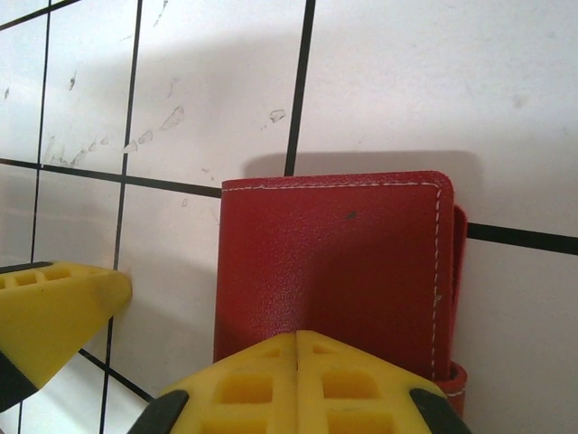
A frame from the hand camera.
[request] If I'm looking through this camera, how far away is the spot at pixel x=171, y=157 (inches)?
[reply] 6.2 in
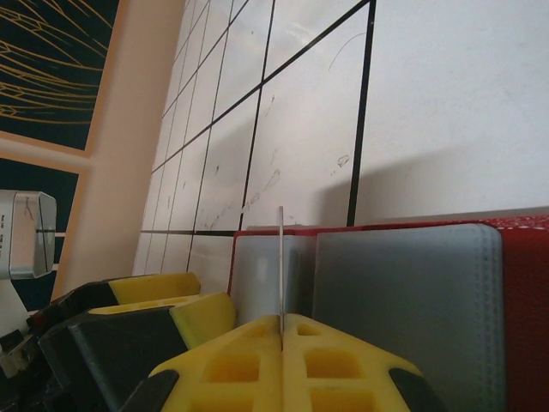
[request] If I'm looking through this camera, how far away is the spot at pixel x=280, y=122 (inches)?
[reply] 7.5 in
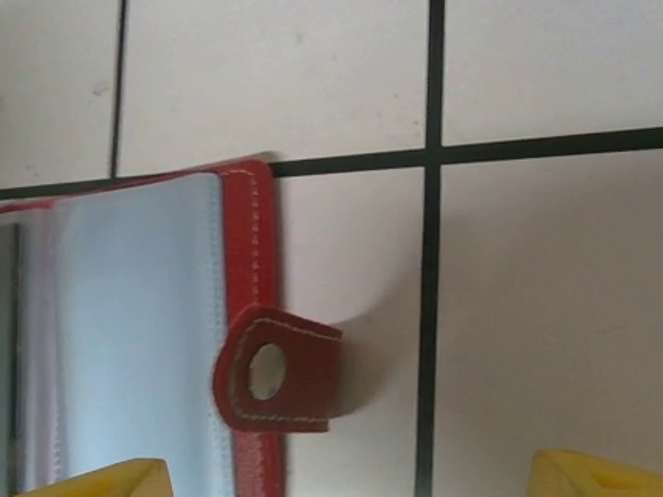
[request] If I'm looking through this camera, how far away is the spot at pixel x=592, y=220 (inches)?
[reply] 4.4 in
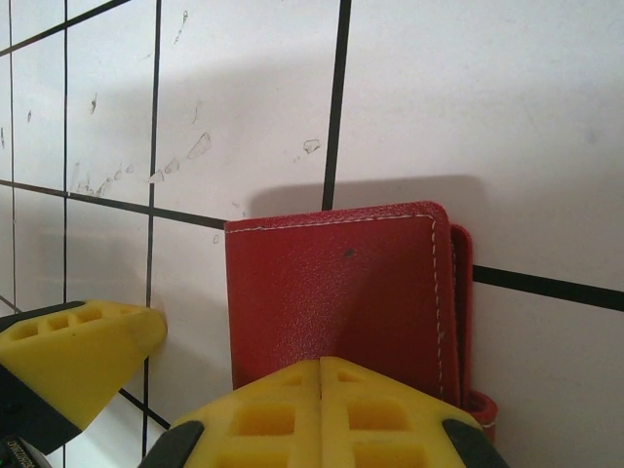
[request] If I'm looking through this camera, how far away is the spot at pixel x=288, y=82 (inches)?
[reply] 4.9 in
